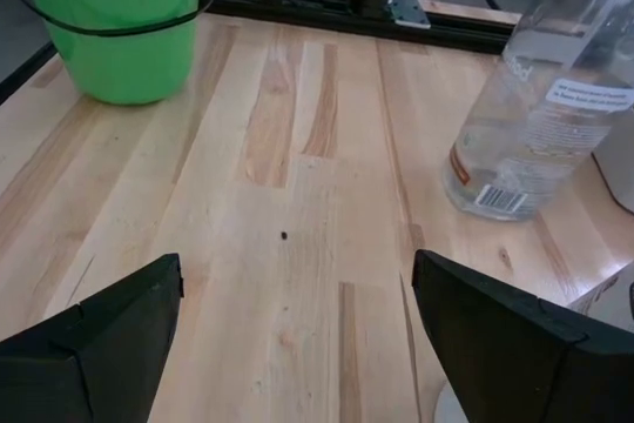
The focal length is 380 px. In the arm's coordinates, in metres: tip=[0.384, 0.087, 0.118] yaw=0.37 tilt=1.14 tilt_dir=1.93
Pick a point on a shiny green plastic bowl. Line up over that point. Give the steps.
Shiny green plastic bowl: at (119, 47)
Going straight down, the gripper lands at: (280, 415)
Gap right in the image ≈ -0.133 m
Gap up in the image ≈ 0.244 m
Image right, in the arm's axes = (cos(yaw), sin(yaw)) = (cos(0.37), sin(0.37)) = (0.932, 0.362)
Image up, in the arm's axes = (-sin(yaw), cos(yaw)) = (-0.362, 0.932)
Move = gap right * image right + gap up * image up = -0.133 * (0.932, 0.362) + 0.244 * (-0.362, 0.932) = (-0.212, 0.179) m
Goal = tip + move = (0.384, 0.087) + (-0.212, 0.179) = (0.172, 0.266) m
Length of the move = sqrt((-0.212)^2 + 0.179^2) = 0.277 m
Lined up already (within 0.02 m)? 0.277 >= 0.02, so no
